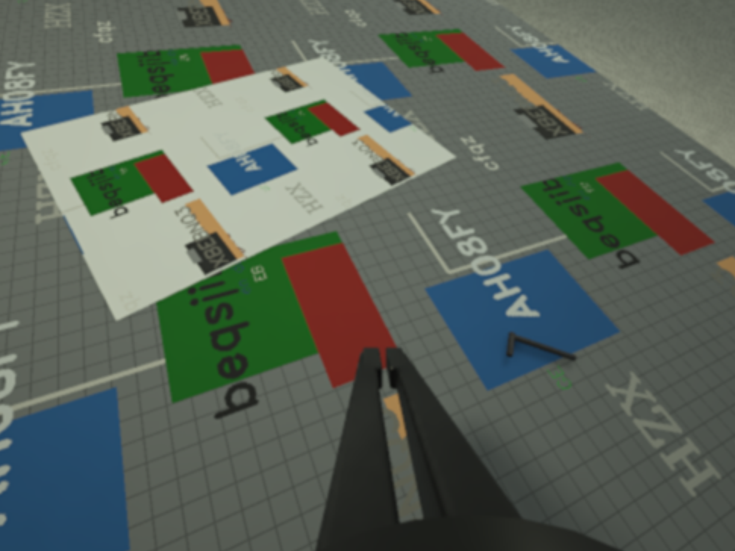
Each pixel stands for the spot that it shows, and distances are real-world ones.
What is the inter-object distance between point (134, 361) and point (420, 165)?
0.263 meters

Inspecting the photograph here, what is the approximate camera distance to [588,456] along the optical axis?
0.206 metres

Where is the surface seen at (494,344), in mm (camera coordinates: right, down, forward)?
(80, 43, 240)

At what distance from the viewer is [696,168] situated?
1.278 feet

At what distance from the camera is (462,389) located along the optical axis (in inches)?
8.62

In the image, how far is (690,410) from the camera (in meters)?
0.230

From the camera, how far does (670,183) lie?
14.49 inches

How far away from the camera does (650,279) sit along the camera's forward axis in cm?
29.0

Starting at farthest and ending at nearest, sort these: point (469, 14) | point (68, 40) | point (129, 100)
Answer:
point (469, 14) > point (68, 40) > point (129, 100)

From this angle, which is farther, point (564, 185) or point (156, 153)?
point (564, 185)

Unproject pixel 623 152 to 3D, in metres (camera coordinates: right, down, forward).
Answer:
(0.260, -0.125, 0.391)

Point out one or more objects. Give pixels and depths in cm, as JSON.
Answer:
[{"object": "hex key", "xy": [534, 344], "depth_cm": 23.9}]

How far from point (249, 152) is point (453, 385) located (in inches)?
9.70

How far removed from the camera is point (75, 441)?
17.8cm

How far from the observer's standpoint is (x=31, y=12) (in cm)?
41.4

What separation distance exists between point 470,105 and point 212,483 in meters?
0.409

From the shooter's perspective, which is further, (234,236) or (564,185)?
(564,185)

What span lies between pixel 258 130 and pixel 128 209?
0.431 ft
